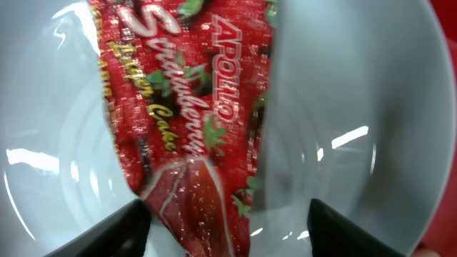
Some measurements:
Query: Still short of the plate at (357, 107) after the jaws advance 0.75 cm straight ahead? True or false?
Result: true
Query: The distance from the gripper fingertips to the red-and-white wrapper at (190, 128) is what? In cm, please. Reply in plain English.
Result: The red-and-white wrapper at (190, 128) lies roughly 4.1 cm from the fingertips.
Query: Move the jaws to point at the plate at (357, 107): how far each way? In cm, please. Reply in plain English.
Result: To point right at the plate at (357, 107), I need to shift 5.4 cm right and 3.9 cm up.
